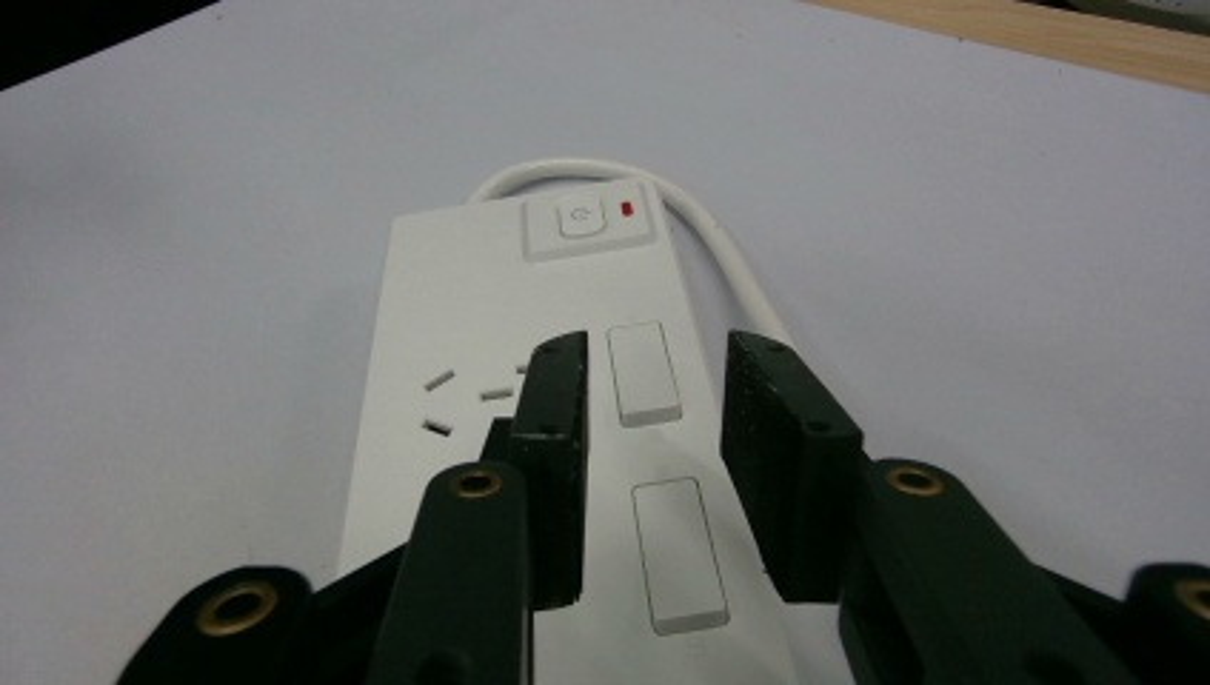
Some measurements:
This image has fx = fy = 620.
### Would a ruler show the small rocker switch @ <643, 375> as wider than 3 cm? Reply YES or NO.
NO

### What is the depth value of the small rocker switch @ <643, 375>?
Estimated at 14.5 cm.

